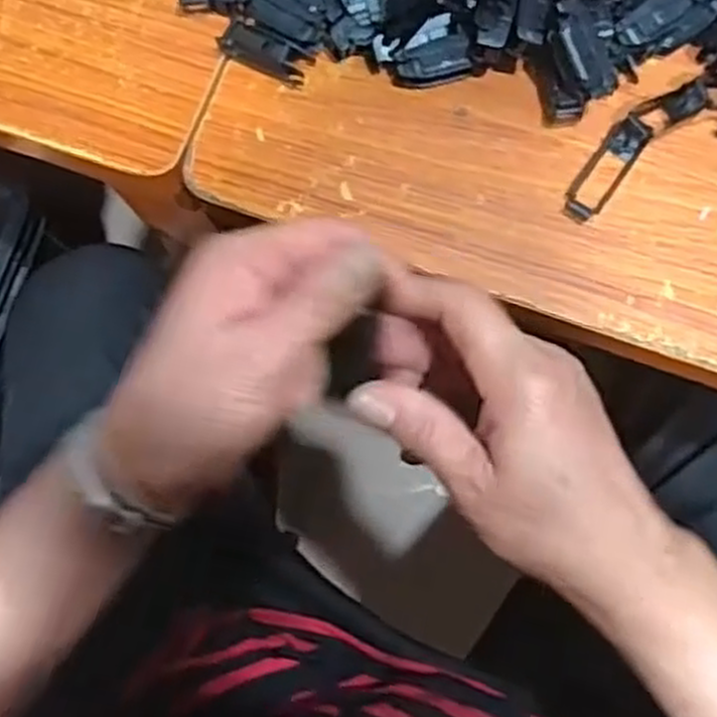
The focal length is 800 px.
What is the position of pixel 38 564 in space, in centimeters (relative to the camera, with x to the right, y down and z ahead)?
(-11.6, 7.2, 30.1)

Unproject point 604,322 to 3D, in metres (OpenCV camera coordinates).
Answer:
(0.115, -0.019, 0.375)

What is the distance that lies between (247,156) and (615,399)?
33.3 cm

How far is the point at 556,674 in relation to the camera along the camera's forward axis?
508 millimetres

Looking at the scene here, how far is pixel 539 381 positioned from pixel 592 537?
5.6 cm

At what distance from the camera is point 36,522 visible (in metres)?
0.30

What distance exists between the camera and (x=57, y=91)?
1.317ft

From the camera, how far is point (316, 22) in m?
0.39

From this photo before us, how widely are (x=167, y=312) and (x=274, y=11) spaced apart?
0.619ft

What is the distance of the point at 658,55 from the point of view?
39.7cm

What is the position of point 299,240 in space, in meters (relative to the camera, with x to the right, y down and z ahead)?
(-0.022, -0.046, 0.296)

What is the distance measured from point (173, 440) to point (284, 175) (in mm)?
161

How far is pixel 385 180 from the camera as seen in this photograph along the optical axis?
389mm

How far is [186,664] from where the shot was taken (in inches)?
16.88

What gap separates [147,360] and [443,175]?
179 millimetres

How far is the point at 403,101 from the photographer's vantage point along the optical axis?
1.297ft

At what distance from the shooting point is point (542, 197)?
0.38 metres

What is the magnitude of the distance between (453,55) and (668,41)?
10.6cm
